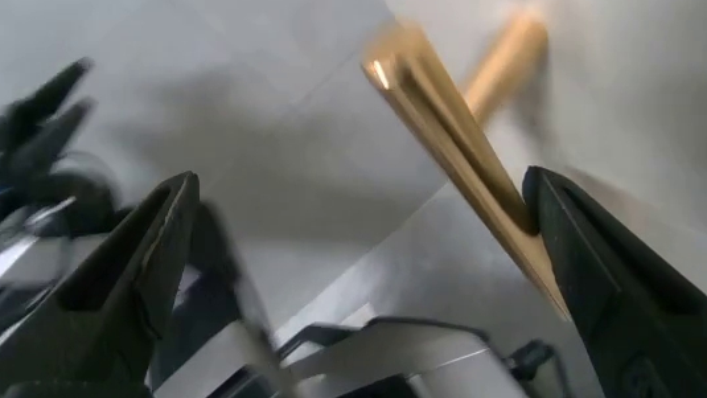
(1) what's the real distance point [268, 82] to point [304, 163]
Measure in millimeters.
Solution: 172mm
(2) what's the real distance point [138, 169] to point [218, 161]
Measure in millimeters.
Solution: 119mm
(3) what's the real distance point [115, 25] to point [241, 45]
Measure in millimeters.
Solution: 144mm
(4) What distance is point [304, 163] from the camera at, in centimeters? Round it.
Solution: 72cm
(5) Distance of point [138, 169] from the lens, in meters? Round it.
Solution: 0.62m
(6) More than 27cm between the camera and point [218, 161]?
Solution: yes
